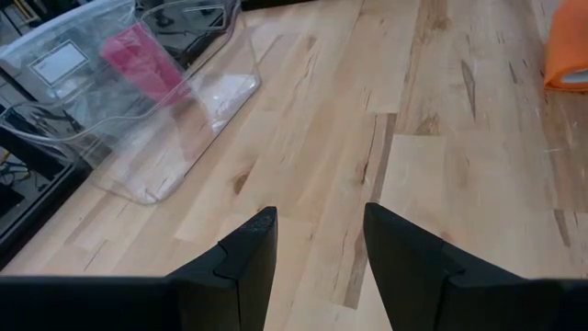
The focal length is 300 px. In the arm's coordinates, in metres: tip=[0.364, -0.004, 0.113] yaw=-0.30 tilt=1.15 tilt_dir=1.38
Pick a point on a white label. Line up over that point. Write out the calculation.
White label: pixel (58, 62)
Spot straight below the gripper: (354, 323)
Offset right in the image: about -0.278 m
Offset up in the image: about 0.247 m
Image right, in the arm's axes = (cos(yaw), sin(yaw)) = (cos(-0.30), sin(-0.30)) = (0.955, -0.296)
Image up, in the arm's axes = (-sin(yaw), cos(yaw)) = (0.296, 0.955)
Move = offset right * image right + offset up * image up = -0.278 * (0.955, -0.296) + 0.247 * (0.296, 0.955) = (-0.192, 0.318) m
Goal = tip + move = (0.364, -0.004) + (-0.192, 0.318) = (0.172, 0.314) m
Distance to move = sqrt((-0.192)^2 + 0.318^2) = 0.371 m
Lined up before the move (within 0.02 m)? 0.371 >= 0.02, so no
